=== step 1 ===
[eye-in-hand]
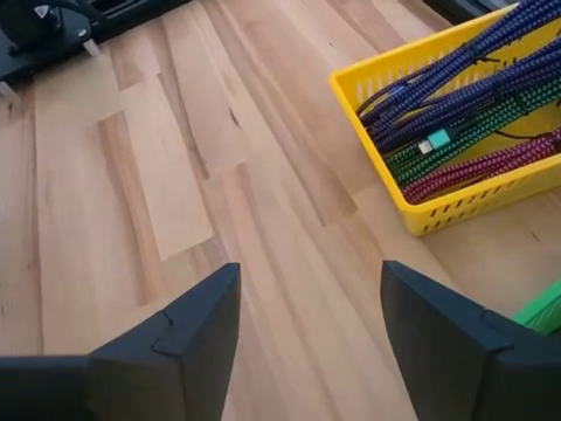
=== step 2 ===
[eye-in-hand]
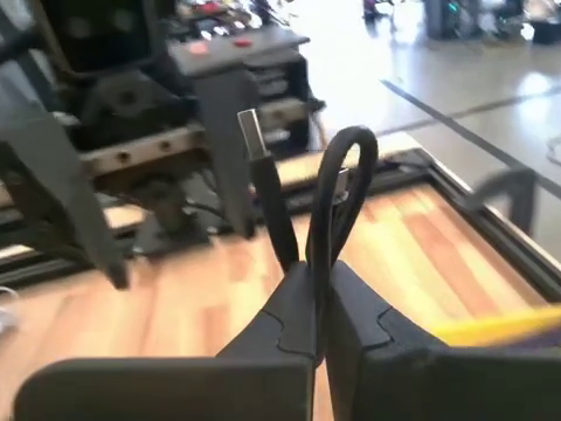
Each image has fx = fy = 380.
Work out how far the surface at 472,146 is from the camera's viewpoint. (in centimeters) 227.9 cm
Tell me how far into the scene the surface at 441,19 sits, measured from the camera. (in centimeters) 426.0 cm
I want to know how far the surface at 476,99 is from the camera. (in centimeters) 283.7 cm
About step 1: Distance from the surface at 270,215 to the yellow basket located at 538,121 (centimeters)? 18.9 cm
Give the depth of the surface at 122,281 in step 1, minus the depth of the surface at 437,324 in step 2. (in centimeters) -7.8 cm
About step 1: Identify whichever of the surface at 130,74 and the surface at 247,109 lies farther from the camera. the surface at 130,74
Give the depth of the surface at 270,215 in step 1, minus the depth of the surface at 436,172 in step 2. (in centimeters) -26.0 cm
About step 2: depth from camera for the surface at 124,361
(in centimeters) 3.5 cm
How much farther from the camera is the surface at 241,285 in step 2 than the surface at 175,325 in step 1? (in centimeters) 37.9 cm
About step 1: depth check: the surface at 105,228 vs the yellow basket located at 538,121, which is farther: the surface at 105,228
